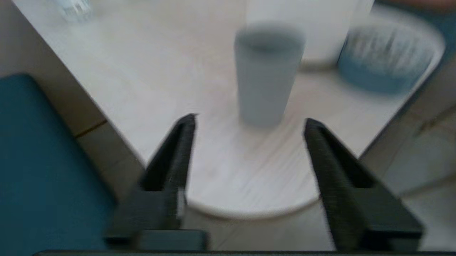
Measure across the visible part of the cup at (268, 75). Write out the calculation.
Physical span ≈ 6.5 cm
Edges: (237, 75), (295, 75)
Apparent span = 295 − 237 = 58 px
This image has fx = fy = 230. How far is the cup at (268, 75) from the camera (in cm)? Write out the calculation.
Distance from the camera = focal length × physical span / apparent span = 230 × 6.5 / 58 = 25.8 cm
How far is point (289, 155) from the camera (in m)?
0.282
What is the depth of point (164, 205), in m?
0.073
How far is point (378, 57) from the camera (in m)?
0.343
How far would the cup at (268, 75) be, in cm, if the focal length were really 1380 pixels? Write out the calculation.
Distance from the camera = focal length × physical span / apparent span = 1380 × 6.5 / 58 = 154.7 cm
